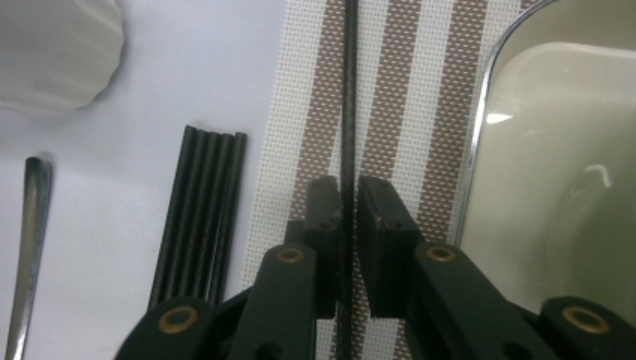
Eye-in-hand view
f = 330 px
For this image, determine the depth of the single black chopstick at pixel [348, 90].
[a] 0.117 metres
[b] 0.203 metres
[c] 0.610 metres
[d] 0.352 metres
a
For this image, determine the depth of the steel tray at pixel [480, 150].
[a] 0.061 metres
[b] 0.114 metres
b
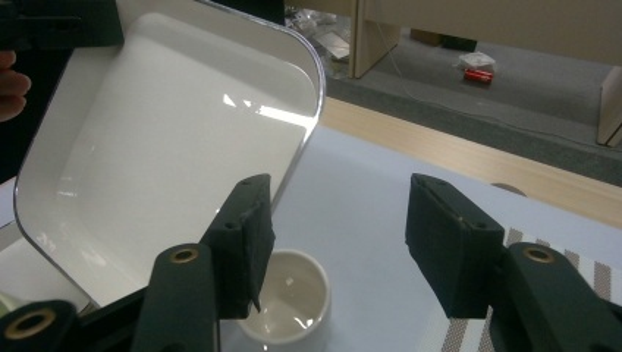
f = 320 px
For this image, determine the depth of the small white cup at pixel [289, 298].
[a] 0.455 metres
[b] 0.796 metres
[c] 0.260 metres
c
For this image, determine the depth of the spot at [581, 138].
[a] 1.398 metres
[b] 2.713 metres
a
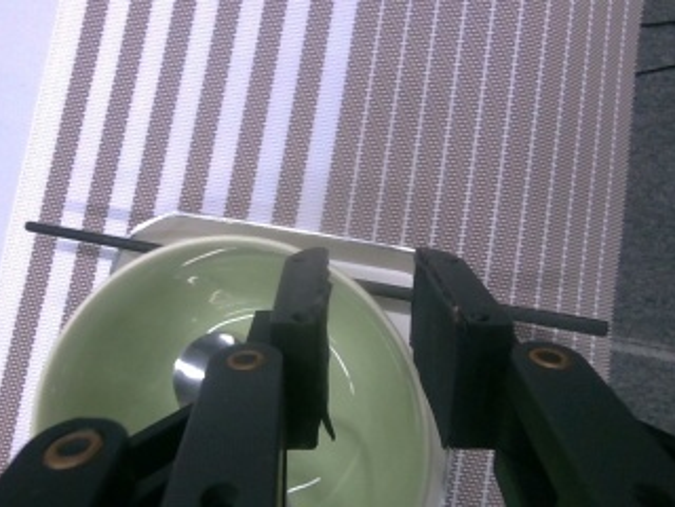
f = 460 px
For this image, determine the depth of the single black chopstick at pixel [557, 315].
[a] 0.330 metres
[b] 0.174 metres
b
For this image, determine the depth of the spot at [359, 425].
[a] 0.183 metres
[b] 0.040 metres
[c] 0.110 metres
[d] 0.066 metres
a
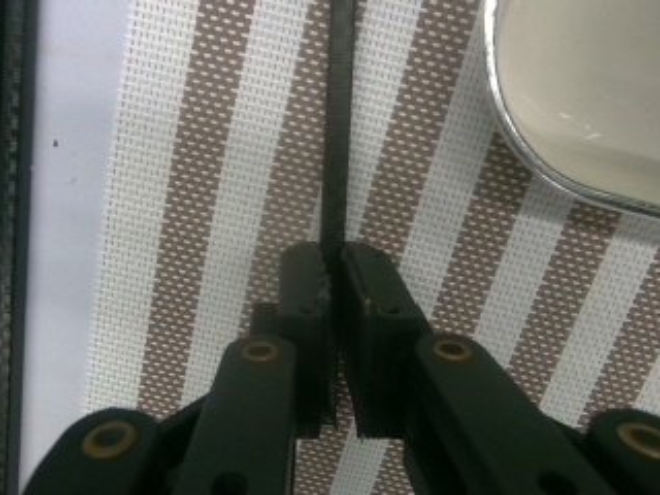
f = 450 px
For this image, determine the depth of the striped mat at pixel [194, 207].
[a] 0.102 metres
[b] 0.193 metres
[c] 0.054 metres
[d] 0.363 metres
a
For this image, determine the depth of the spot at [471, 275].
[a] 0.068 metres
[b] 0.176 metres
[c] 0.109 metres
[d] 0.285 metres
c
